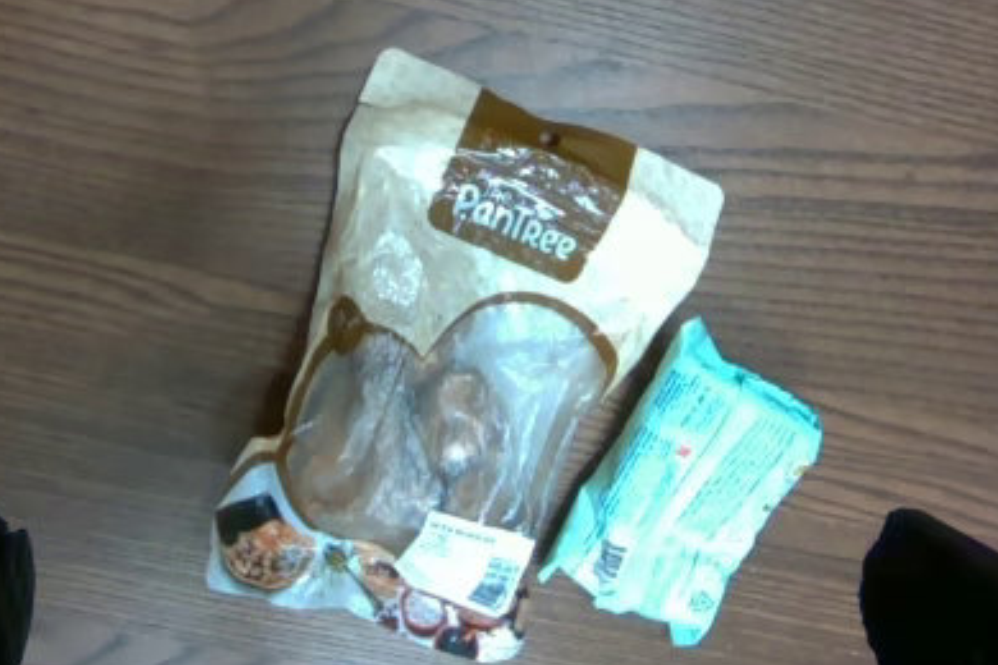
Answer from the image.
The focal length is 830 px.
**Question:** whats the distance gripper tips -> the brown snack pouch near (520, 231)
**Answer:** About 24.8 centimetres.

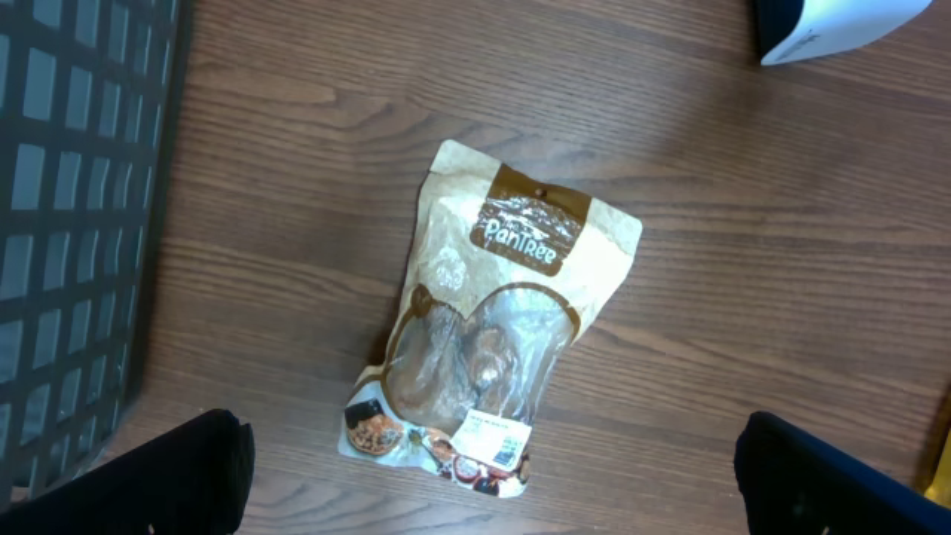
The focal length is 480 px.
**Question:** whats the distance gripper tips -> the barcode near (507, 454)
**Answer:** About 25.6 centimetres.

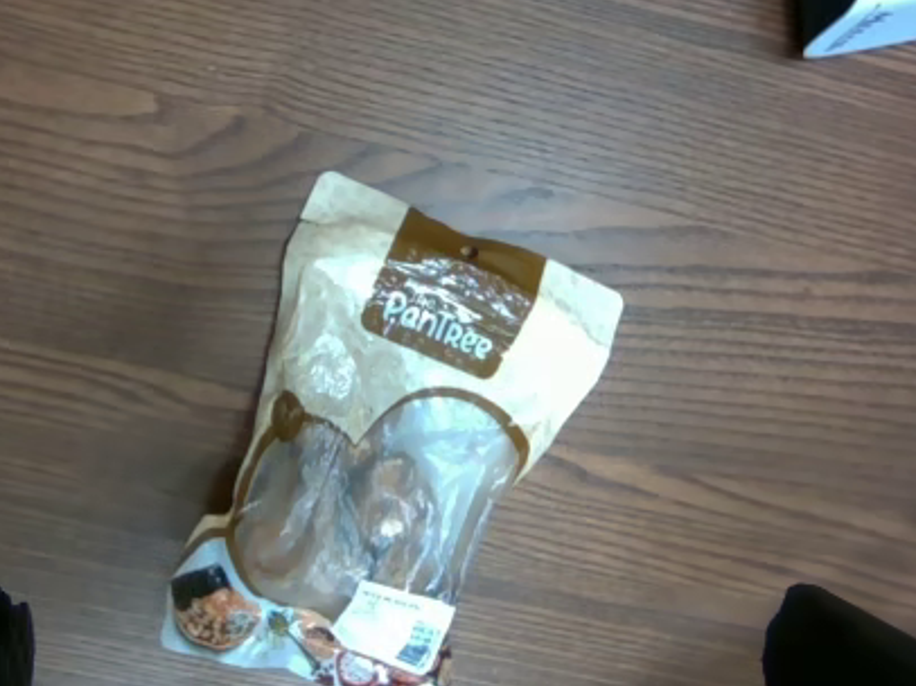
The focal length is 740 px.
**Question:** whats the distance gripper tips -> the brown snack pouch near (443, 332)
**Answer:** About 24.5 centimetres.

